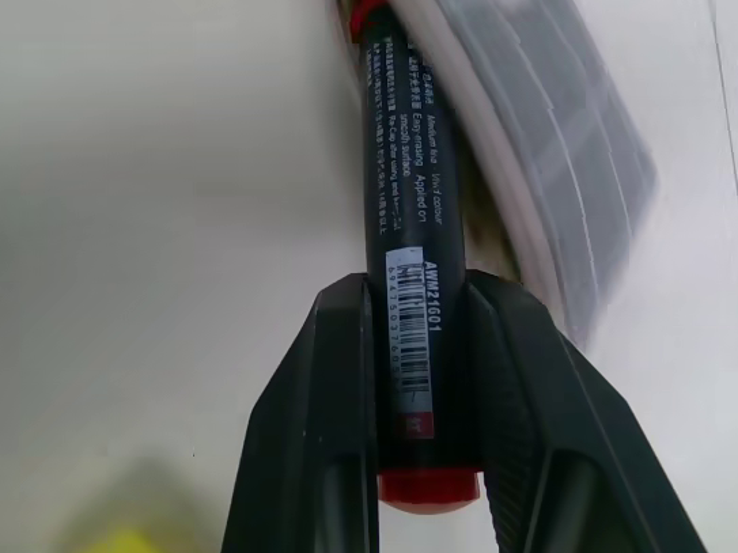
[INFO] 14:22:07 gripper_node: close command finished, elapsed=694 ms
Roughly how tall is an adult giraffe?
An adult giraffe is roughly 4.5 to 5.5 metres tall.

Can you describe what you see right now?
My dark gripper fingers are around a black marker with red ends and a barcode label, next to a translucent object on a white surface, with a blurry yellow spot in a lower corner.

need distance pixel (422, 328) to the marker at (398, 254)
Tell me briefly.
The direct distance between pixel (422, 328) and the marker at (398, 254) works out to 1.3 cm.

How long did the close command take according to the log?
694 ms

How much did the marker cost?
I can't tell its price

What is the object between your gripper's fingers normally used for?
Writing or drawing

